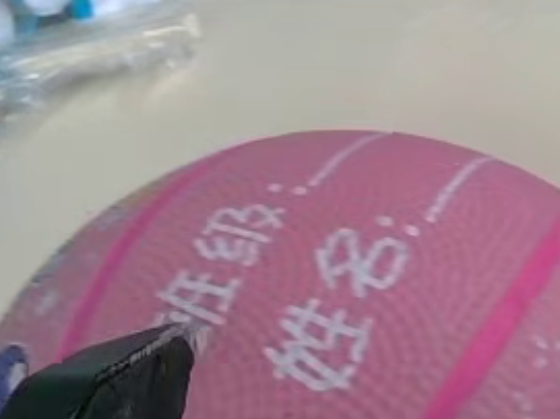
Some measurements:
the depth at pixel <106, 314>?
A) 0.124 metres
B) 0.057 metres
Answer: A)
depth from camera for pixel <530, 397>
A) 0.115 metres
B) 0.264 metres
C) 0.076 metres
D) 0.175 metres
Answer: A)
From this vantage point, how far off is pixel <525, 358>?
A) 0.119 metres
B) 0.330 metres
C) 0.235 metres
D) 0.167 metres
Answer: A)
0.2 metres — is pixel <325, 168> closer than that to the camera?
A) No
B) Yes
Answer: B)
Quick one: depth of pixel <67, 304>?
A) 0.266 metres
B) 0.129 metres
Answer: B)
